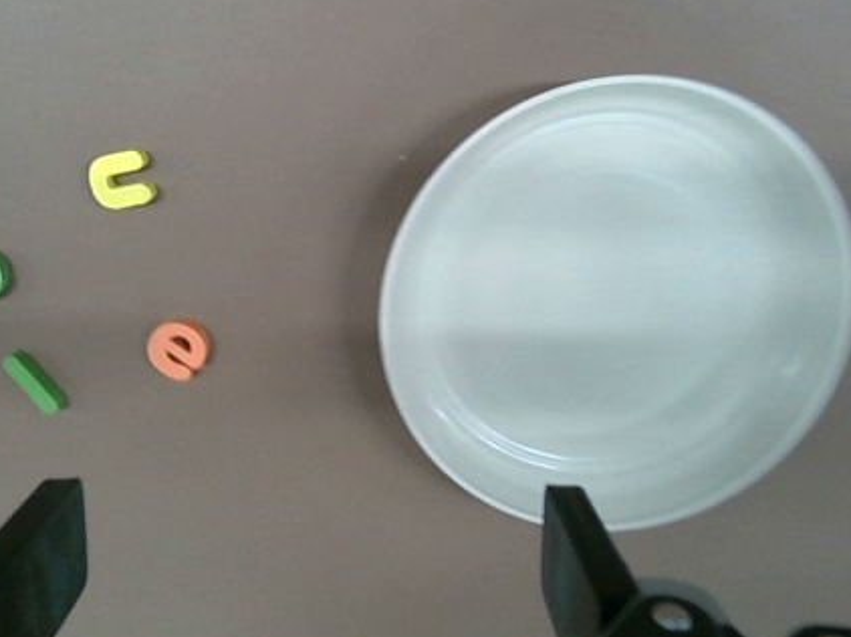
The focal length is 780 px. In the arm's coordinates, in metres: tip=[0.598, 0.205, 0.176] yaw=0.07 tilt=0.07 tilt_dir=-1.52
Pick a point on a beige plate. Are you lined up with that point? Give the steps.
Beige plate: pixel (620, 299)
Going straight down, the gripper lands at: (343, 277)
Error right in the image ≈ 0.121 m
Error up in the image ≈ -0.009 m
Image right, in the arm's axes = (cos(yaw), sin(yaw)) = (cos(0.07), sin(0.07)) = (0.998, 0.070)
Image up, in the arm's axes = (-sin(yaw), cos(yaw)) = (-0.070, 0.998)
Move = error right · image right + error up · image up = 0.121 · (0.998, 0.070) + (-0.009) · (-0.070, 0.998) = (0.121, -0.001) m
Goal = tip + move = (0.598, 0.205) + (0.121, -0.001) = (0.719, 0.204) m
Distance to move = √(0.121² + (-0.001)²) = 0.121 m
Lined up (within 0.02 m)? 0.121 ≥ 0.02, so no
